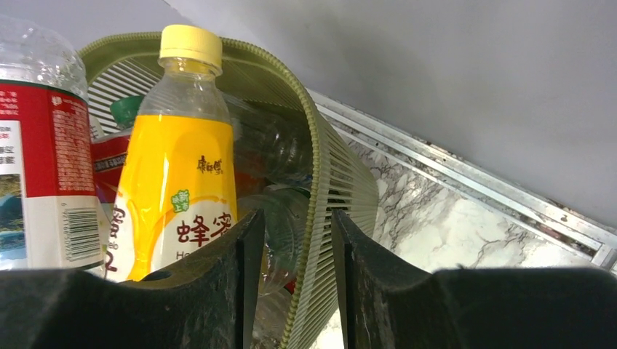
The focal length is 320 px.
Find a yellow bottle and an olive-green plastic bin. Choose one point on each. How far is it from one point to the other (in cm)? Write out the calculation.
Yellow bottle: at (174, 207), depth ≈ 14.1 cm
Olive-green plastic bin: at (123, 69), depth ≈ 24.9 cm
Difference in the image plane ≈ 13.3 cm
Depth difference = 24.9 - 14.1 = 10.8 cm
Total distance = √(difference in the image plane² + depth difference²) = √(13.3² + 10.8²) = 17.1 cm
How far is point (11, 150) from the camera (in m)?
0.14
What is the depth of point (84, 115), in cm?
17.2
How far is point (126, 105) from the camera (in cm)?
26.1
